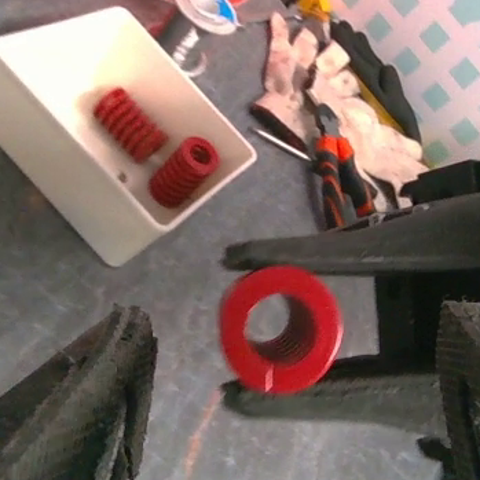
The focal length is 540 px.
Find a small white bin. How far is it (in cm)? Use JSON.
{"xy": [51, 72], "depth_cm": 37.1}
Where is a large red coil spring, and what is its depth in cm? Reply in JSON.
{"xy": [118, 113], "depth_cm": 38.1}
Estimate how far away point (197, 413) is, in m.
0.323
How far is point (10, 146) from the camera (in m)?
0.331
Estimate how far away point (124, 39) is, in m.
0.375
